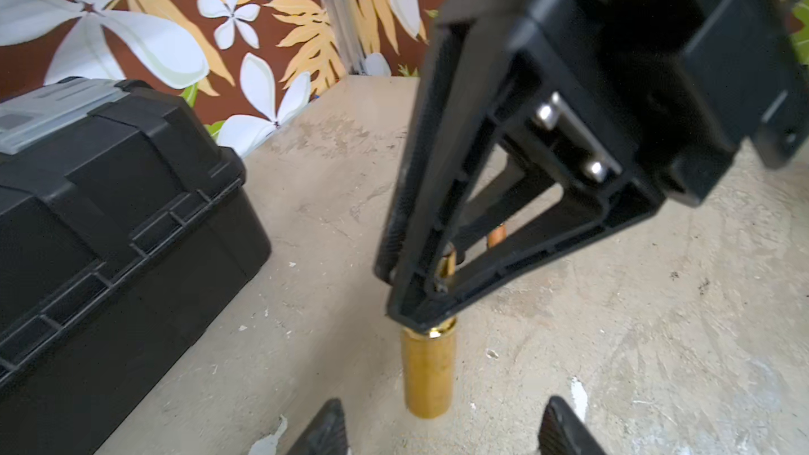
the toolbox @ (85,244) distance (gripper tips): 28.5 cm.
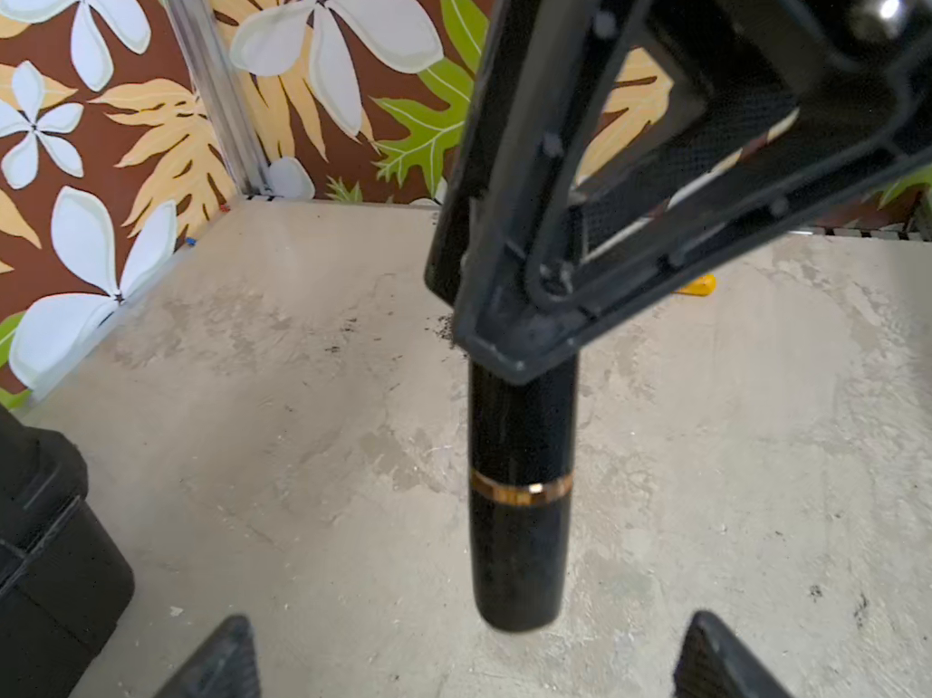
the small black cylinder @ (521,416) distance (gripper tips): 3.4 cm.
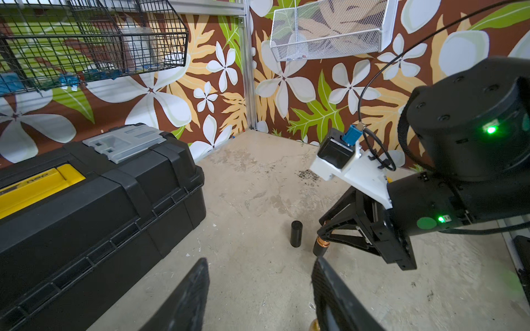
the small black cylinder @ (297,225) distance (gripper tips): 24.6 cm.
